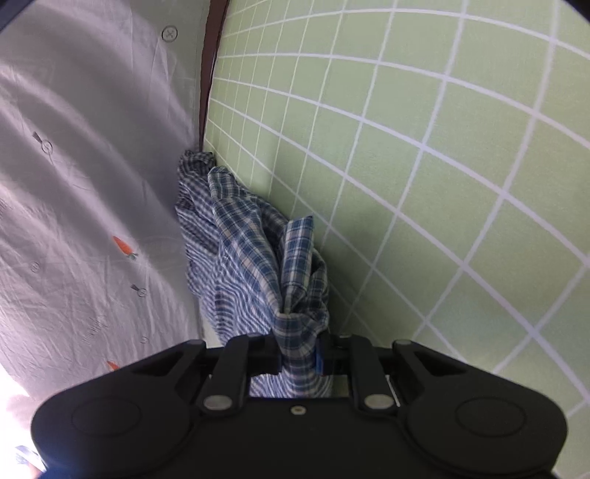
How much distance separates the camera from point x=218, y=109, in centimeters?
about 36.3 centimeters
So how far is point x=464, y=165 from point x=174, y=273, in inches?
about 25.0 inches
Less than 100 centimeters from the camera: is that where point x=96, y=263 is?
yes
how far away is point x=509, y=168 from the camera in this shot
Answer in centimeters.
about 8.4 centimeters
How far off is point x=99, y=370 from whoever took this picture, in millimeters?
about 662 millimeters
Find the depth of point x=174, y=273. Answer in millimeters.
about 607 millimeters
